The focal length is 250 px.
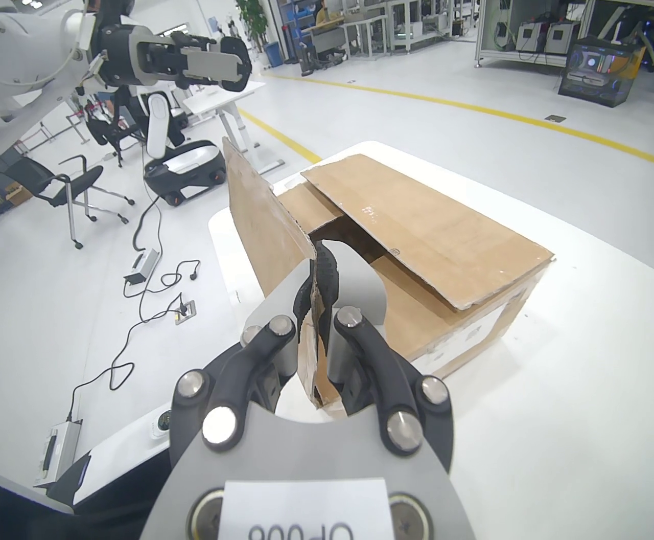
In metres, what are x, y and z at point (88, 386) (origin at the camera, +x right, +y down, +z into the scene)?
(-1.101, 0.606, 1.122)

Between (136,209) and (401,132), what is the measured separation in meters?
2.499

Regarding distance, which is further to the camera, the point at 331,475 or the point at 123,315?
the point at 123,315

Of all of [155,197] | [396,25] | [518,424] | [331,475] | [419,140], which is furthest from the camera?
[396,25]

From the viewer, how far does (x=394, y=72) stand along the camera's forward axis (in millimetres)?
3312

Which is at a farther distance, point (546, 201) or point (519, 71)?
point (519, 71)

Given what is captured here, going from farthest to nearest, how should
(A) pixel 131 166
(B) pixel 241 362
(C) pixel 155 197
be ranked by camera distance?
(A) pixel 131 166 → (C) pixel 155 197 → (B) pixel 241 362

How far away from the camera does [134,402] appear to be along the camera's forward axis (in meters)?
1.027

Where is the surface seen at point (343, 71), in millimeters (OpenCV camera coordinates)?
(456, -3191, 3967)

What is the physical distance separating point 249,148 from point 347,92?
1.932 m

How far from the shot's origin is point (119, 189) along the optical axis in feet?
8.695

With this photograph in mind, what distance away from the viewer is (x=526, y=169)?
4.631ft

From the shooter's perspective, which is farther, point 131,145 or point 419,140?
point 131,145

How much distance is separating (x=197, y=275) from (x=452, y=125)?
7.474 feet

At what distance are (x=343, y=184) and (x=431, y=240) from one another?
15.7cm

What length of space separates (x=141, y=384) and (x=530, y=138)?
276.2cm

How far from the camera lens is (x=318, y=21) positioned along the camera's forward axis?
3.977 metres

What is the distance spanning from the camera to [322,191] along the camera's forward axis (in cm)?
33.6

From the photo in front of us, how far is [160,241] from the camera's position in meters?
1.803

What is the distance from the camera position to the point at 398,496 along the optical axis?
0.047 metres

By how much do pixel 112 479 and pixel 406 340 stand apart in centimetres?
78.4

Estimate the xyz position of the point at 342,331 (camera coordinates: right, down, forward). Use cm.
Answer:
(0.8, 2.3, 8.1)

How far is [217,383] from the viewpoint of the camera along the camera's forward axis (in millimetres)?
67
